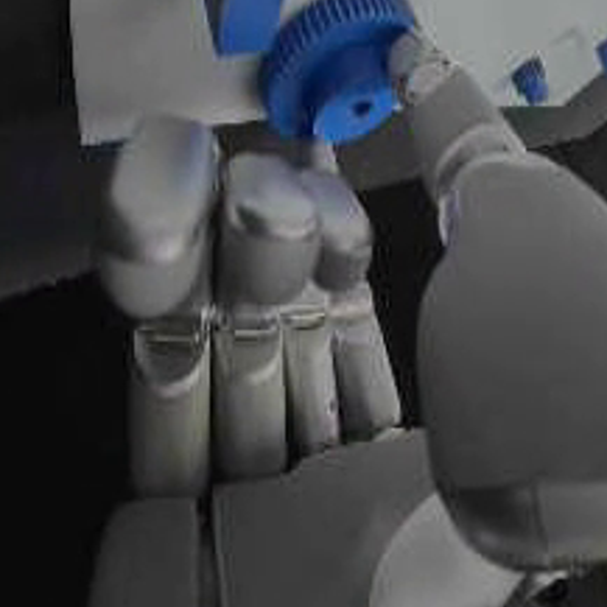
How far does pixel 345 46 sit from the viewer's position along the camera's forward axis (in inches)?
4.01

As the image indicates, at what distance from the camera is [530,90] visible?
17.9 cm

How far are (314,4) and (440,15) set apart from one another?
0.187 ft

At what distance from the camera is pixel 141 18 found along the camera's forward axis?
8.4 centimetres

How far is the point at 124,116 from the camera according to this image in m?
0.114

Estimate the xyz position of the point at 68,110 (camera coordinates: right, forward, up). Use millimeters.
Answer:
(-81, 109, 46)

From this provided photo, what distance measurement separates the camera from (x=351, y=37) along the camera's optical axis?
99mm

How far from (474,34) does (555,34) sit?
0.073 meters

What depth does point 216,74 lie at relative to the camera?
11.3 centimetres

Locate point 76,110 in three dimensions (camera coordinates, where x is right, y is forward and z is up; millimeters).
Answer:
(-78, 109, 46)

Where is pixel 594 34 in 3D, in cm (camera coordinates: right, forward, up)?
(18.9, 17.0, 14.1)

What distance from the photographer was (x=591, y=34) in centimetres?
16.8

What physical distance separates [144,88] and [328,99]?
0.059 m

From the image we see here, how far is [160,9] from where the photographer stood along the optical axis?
0.276 ft

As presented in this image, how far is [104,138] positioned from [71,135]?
1.8cm

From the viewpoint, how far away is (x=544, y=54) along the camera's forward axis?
0.571 feet
